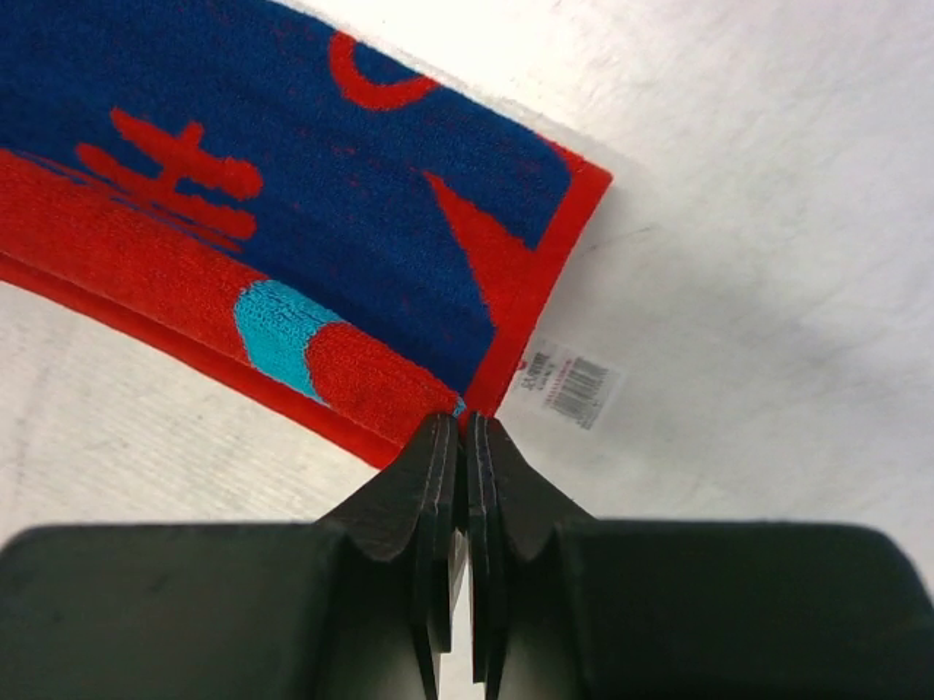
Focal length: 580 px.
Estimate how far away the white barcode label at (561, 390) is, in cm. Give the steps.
True size ≈ 2.5 cm
Edge pixels: (552, 413), (578, 353)
Size in pixels = √((578 - 552)² + (413 - 353)²) = 65 px
Depth = focal length × true size / size in pixels = 580 × 2.5 / 65 = 22.3 cm
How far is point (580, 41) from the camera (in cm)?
18.3
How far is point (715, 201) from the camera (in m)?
0.192
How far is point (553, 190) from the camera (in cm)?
18.0
